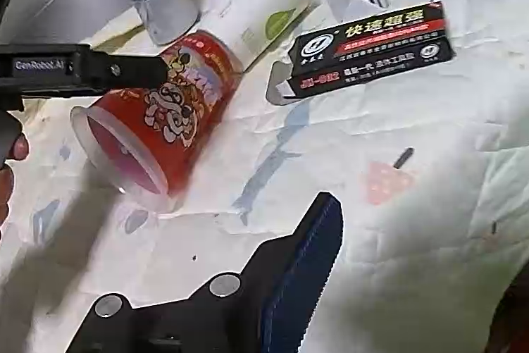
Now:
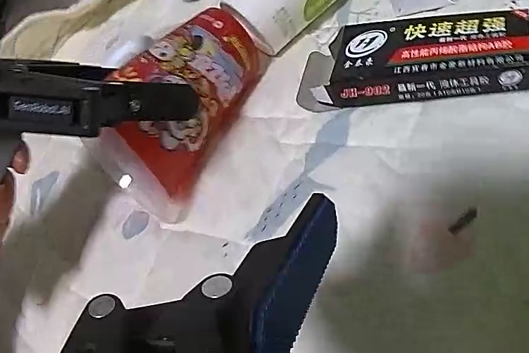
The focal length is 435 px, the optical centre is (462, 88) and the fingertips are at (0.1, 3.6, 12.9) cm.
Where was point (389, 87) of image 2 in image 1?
[338, 73]
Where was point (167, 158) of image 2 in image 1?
[166, 151]
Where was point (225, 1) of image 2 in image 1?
[201, 28]
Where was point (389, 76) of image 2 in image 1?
[337, 64]
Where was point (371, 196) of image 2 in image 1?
[331, 154]
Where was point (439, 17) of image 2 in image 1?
[371, 18]
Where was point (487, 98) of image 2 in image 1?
[414, 71]
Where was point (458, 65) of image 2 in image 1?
[388, 47]
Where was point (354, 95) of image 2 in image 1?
[311, 84]
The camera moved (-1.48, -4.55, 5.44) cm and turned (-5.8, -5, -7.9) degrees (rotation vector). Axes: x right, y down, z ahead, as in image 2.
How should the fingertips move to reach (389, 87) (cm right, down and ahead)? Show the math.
Match in image 1: (338, 73)
Lens distortion: small
Without the rotation = (338, 73) rotated by (5.8, 5, 7.9) degrees = (383, 15)
Parallax in y = 15 - 87 = -72 px
Pixels from centre = 15 - 88 = -73 px
Depth = (focal length × move down - pixels from centre × move ahead) / parallax = (435 × (-4.55) - (-73) × 5.44) / (-72) = (-1979.25 - (-397.12)) / (-72) = -1582.13 / (-72) = 22.0 cm
Right of the camera = (x - centre x) × depth / focal length = (389 - 462) × 22.0 / 435 = -3.7 cm
Down from the camera = (y - centre y) × depth / focal length = (87 - 88) × 22.0 / 435 = -0.1 cm
From the fingertips = (right, down, depth) - fingertips = (-3.7, -0.1, 22.0) - (0.1, 3.6, 12.9) = (-3.8, -3.7, 9.1) cm
Between the fingers? no
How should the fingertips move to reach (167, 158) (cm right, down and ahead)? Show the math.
Match in image 1: (166, 151)
Lens distortion: too large to triangulate
Estimated depth ≈ 18.0 cm
Right of the camera ≈ -14.8 cm
Down from the camera ≈ 3.5 cm
From the fingertips = (right, down, depth) - fingertips = (-14.8, 3.5, 18.0) - (0.1, 3.6, 12.9) = (-14.9, -0.1, 5.1) cm
Between the fingers? no
